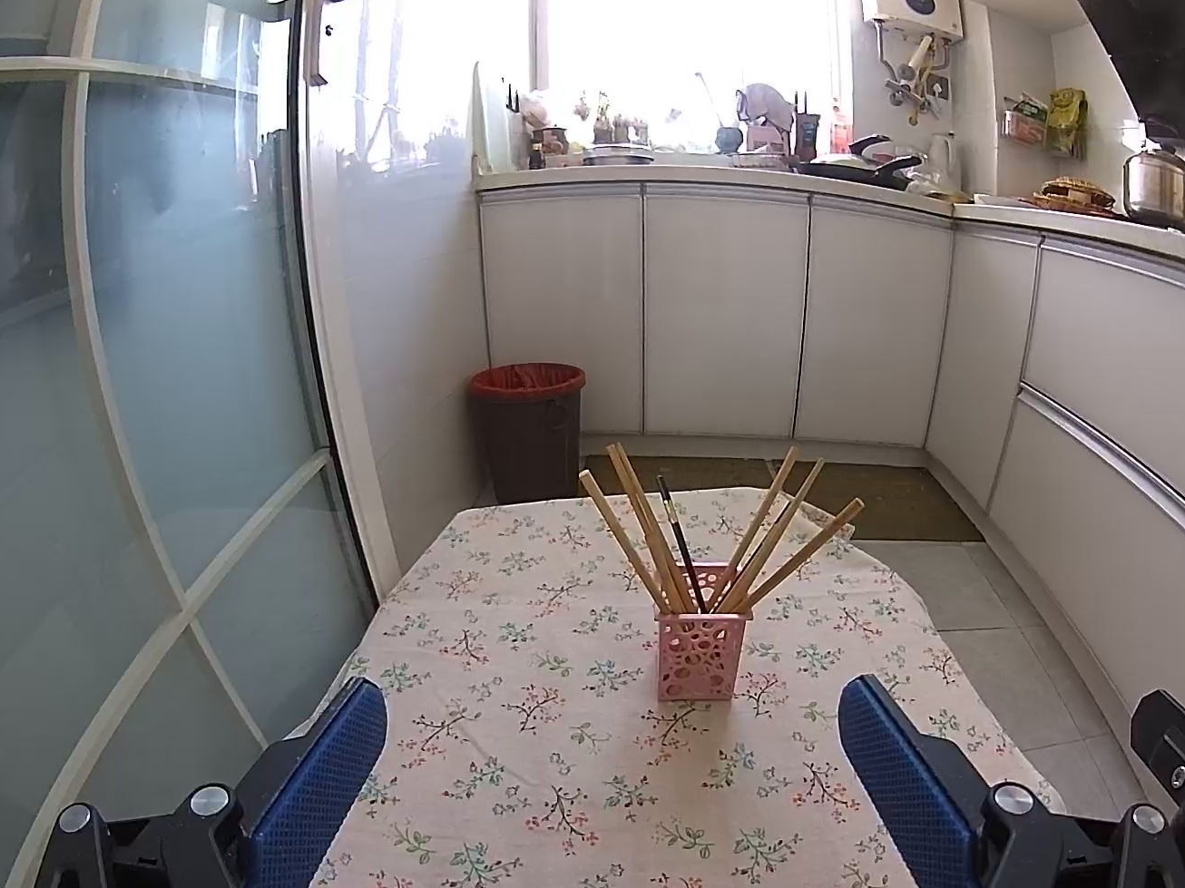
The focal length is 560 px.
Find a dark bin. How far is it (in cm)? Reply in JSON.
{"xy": [526, 408], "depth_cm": 116.4}
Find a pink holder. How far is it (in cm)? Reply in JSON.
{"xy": [698, 662], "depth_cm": 45.7}
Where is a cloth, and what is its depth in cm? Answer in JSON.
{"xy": [632, 874], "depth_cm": 33.5}
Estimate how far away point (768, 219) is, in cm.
115.5
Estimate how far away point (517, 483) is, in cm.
127.9
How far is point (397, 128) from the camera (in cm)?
72.8
